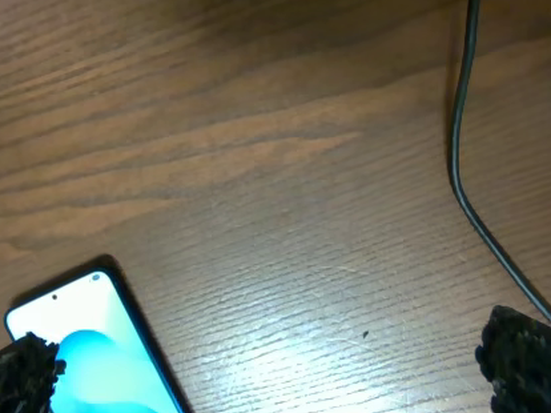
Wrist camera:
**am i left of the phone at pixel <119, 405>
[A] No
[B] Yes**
[A]

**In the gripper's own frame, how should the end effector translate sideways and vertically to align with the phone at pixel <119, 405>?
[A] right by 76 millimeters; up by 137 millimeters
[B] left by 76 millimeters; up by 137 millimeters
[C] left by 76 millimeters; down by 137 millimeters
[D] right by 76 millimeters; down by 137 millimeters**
[C]

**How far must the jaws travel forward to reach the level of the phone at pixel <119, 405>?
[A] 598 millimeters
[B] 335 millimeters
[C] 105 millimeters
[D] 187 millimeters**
[C]

